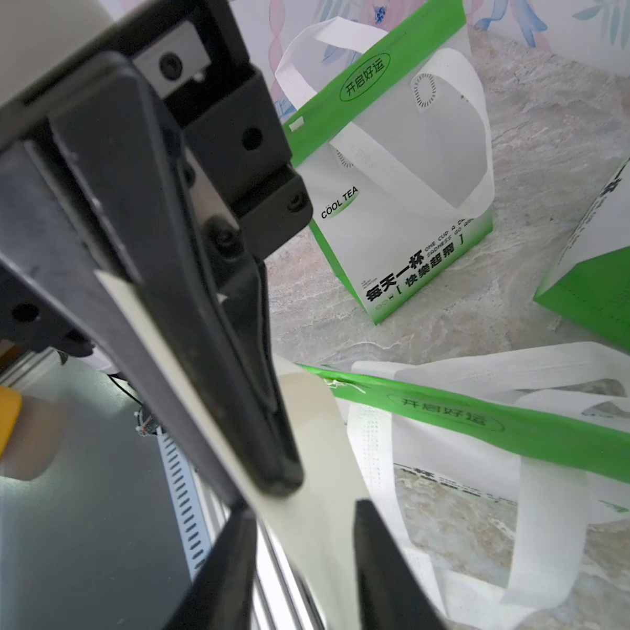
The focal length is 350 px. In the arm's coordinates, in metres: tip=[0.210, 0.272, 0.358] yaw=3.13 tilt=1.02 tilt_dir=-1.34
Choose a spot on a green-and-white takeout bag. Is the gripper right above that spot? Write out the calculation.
Green-and-white takeout bag: at (386, 127)
Going straight down, the gripper lands at: (315, 516)
Gap right in the picture ≈ 0.025 m
Gap up in the picture ≈ 0.295 m
Picture right, in the arm's axes = (cos(yaw), sin(yaw)) = (cos(3.13), sin(3.13)) = (-1.000, 0.012)
Picture up, in the arm's axes = (-sin(yaw), cos(yaw)) = (-0.012, -1.000)
Move = gap right × picture right + gap up × picture up = 0.025 × (-1.000, 0.012) + 0.295 × (-0.012, -1.000) = (-0.029, -0.295) m
Target = tip + move = (0.210, 0.272) + (-0.029, -0.295) = (0.181, -0.023) m
Length of the move = √((-0.029)² + (-0.295)²) = 0.296 m
Lined up (within 0.02 m)? 0.296 ≥ 0.02, so no
